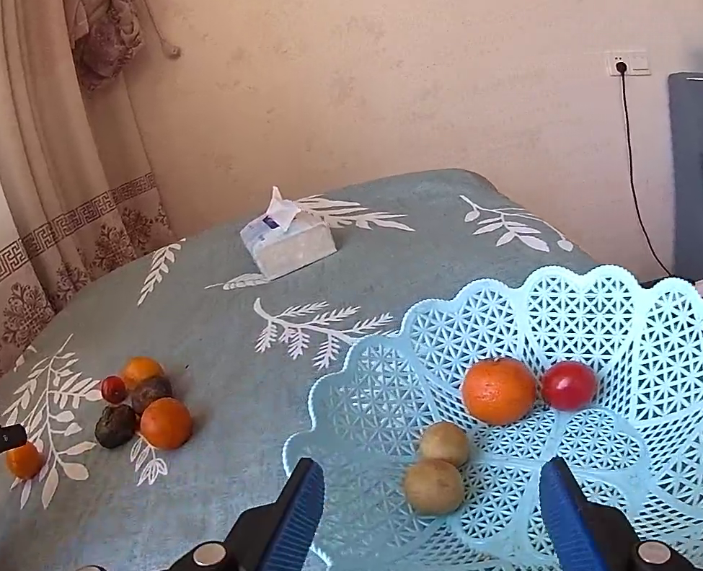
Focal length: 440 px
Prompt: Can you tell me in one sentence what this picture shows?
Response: A gripper reaches over a light blue openwork basket holding some fruit, on a table with a grey-green leaf-patterned cloth where more fruit and a pack of tissues also sit.

Prompt: the surface at x=275, y=332 or the pale blue lacy plastic basket at x=684, y=460 nearer to camera
Response: pale blue lacy plastic basket at x=684, y=460

Prompt: Of the surface at x=419, y=375 and the surface at x=693, y=84, which lies nearer to the camera?
Response: surface at x=419, y=375

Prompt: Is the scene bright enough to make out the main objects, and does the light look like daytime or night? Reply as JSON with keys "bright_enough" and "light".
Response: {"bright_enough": true, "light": "daytime"}

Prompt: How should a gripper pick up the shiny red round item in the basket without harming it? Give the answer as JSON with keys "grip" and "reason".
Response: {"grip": "close gently around its sides and lift slowly", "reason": "it looks like a soft-skinned fruit that could bruise or split if squeezed"}

Prompt: Tell me how far into the scene the surface at x=569, y=495 sits, measured from the camera. In centimeters, please. Round it. Just the number.
Response: 8

Prompt: Does the surface at x=378, y=274 appear closer to the camera than the surface at x=608, y=81 in this picture?
Response: yep

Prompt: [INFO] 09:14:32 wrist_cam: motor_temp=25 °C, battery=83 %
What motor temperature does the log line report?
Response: The log line reports a motor temperature of 25 °C.

